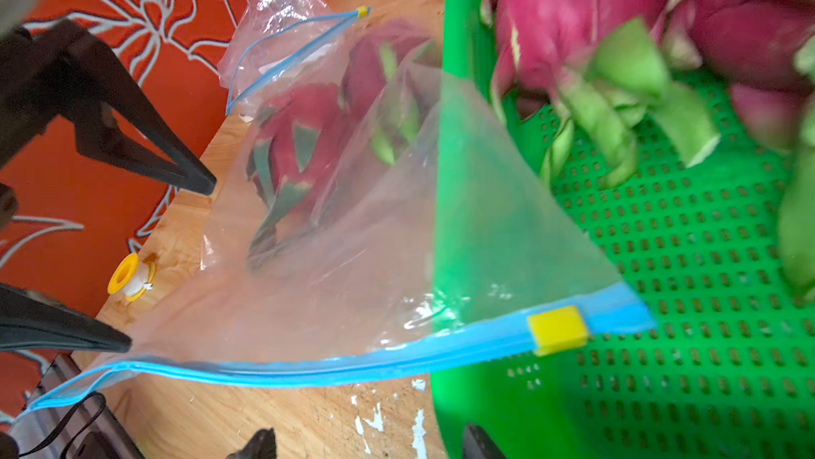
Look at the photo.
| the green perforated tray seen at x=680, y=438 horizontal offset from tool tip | right by 14 centimeters |
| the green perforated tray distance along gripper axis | 4 centimeters |
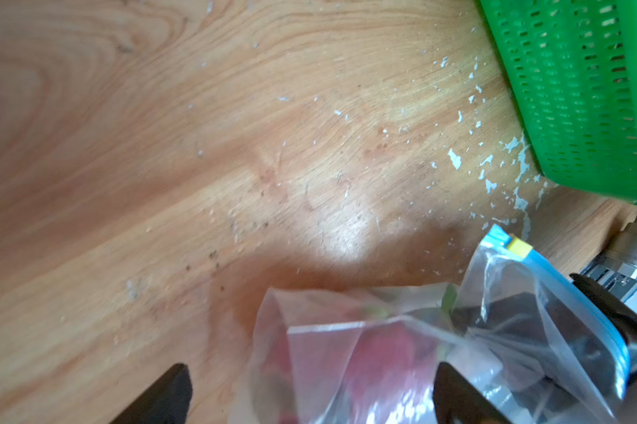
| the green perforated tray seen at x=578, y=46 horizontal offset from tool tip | right by 17 centimeters |
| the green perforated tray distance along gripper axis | 14 centimeters |
